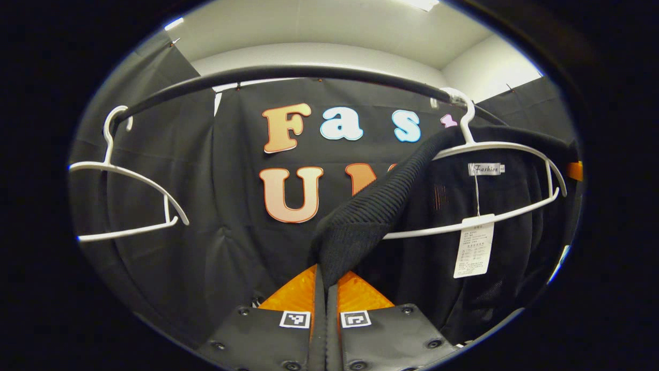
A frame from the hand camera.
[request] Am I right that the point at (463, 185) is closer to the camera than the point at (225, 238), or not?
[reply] Yes
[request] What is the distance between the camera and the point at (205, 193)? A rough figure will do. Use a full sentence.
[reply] The camera is separated from the point at (205, 193) by 667 millimeters.
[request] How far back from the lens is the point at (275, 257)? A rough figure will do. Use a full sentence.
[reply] From where the picture was taken, the point at (275, 257) is about 775 millimeters away.
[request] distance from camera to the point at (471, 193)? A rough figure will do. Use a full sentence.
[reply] Looking through the camera, the point at (471, 193) is about 148 millimeters away.
